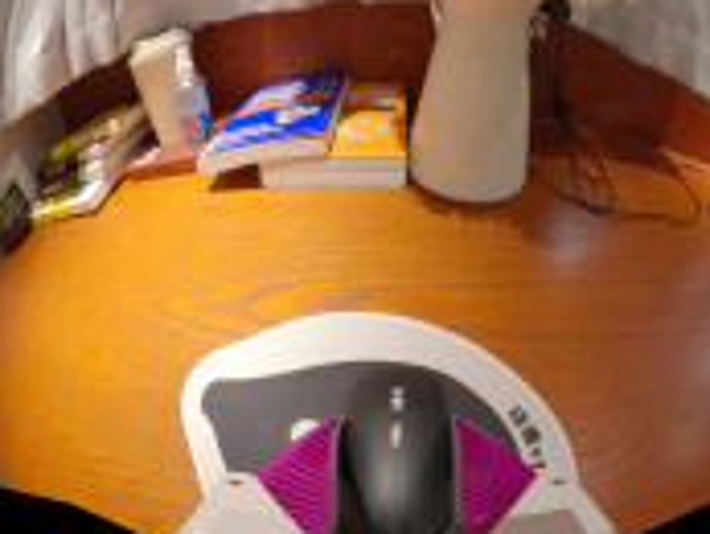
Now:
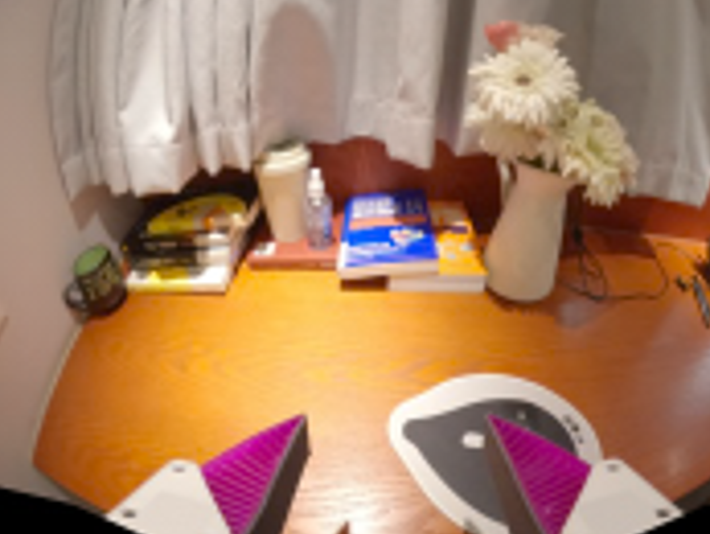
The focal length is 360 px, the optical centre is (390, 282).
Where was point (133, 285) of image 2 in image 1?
[35, 216]
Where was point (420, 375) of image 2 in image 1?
[264, 309]
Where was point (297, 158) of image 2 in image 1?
[166, 41]
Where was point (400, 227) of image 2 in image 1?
[292, 107]
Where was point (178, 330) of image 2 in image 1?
[50, 257]
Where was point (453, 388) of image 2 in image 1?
[305, 332]
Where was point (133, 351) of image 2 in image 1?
[17, 284]
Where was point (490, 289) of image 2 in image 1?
[414, 182]
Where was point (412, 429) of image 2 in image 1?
[218, 396]
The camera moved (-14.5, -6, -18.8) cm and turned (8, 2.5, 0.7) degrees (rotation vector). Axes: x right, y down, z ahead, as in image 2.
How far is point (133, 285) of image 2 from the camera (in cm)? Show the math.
Same point in image 1: (35, 216)
Lens distortion: too large to triangulate
Estimated depth: about 51.7 cm
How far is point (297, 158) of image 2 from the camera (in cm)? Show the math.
Same point in image 1: (166, 41)
Lens distortion: too large to triangulate
Estimated depth: about 49.9 cm
